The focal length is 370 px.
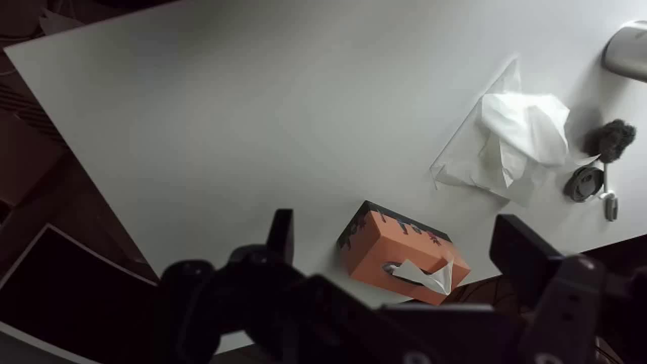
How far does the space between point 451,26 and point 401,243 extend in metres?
0.39

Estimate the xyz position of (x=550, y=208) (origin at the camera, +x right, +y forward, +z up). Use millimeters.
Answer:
(532, 877, -57)

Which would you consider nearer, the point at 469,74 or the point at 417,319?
the point at 417,319

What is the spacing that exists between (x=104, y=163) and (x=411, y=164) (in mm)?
576

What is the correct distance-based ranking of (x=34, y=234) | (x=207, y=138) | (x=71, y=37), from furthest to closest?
(x=34, y=234) > (x=207, y=138) > (x=71, y=37)

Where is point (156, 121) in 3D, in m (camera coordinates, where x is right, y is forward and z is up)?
(-0.287, 0.633, 0.107)

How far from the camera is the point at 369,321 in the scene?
8.2 centimetres

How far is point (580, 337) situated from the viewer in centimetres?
7.8

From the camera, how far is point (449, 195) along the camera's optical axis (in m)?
0.82

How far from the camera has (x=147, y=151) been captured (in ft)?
2.16

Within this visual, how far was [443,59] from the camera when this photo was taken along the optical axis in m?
0.65

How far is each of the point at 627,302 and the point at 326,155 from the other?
62.0 centimetres

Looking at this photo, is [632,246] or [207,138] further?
[632,246]

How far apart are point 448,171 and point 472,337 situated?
2.362ft

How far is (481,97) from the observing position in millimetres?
702

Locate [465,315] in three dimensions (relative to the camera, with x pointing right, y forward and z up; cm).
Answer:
(3.6, 9.5, -3.4)

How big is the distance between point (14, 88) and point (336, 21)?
1.16 metres

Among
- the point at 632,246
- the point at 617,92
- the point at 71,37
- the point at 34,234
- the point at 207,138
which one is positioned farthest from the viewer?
the point at 632,246

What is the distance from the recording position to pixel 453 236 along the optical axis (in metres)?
0.89

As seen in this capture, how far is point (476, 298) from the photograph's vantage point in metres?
2.08

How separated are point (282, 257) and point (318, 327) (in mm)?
43

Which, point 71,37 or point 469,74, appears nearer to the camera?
point 71,37

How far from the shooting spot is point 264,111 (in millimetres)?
652
